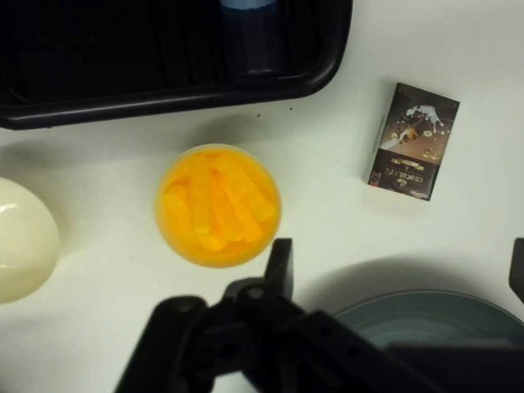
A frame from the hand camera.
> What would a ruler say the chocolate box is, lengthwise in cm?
Roughly 7.5 cm.
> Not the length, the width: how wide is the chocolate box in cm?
Roughly 4.9 cm.
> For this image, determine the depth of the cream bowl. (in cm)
Roughly 27.0 cm.
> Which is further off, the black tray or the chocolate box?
The chocolate box.
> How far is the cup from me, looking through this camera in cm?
Roughly 25.6 cm.
